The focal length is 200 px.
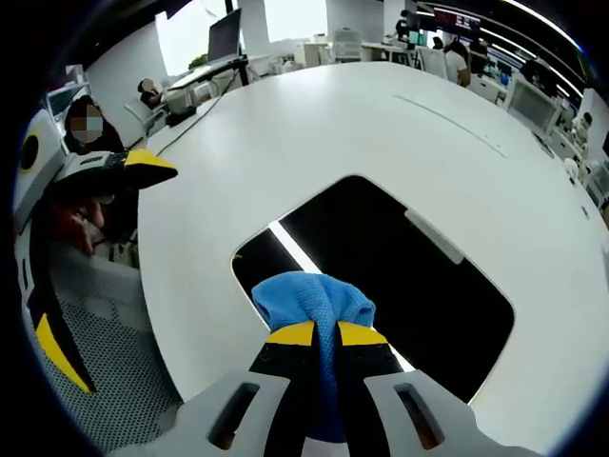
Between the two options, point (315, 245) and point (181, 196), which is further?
point (181, 196)

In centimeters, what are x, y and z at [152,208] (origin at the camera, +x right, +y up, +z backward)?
(-24.4, 3.6, -22.5)

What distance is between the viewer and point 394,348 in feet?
0.38

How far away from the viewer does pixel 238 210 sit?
0.20 m

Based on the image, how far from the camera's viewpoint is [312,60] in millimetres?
3458

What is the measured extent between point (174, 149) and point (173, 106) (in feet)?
6.73

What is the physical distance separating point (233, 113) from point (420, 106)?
0.43 metres

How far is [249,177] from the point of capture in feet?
0.75

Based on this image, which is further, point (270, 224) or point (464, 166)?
point (464, 166)

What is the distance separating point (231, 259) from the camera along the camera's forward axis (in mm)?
165

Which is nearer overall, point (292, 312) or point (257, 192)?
point (292, 312)

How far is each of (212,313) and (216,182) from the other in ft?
0.55

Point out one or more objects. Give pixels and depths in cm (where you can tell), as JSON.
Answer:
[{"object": "bunched blue cleaning cloth", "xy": [314, 297], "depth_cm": 11.8}, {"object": "dark mirror", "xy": [400, 267]}, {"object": "white desk", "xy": [314, 124], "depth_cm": 29.4}]

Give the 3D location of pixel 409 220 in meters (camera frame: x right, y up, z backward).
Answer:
(0.086, 0.011, -0.171)

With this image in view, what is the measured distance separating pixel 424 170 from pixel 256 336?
0.25m

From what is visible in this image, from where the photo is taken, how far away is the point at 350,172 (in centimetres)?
22.0

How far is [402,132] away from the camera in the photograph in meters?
0.27

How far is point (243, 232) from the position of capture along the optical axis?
0.608 feet
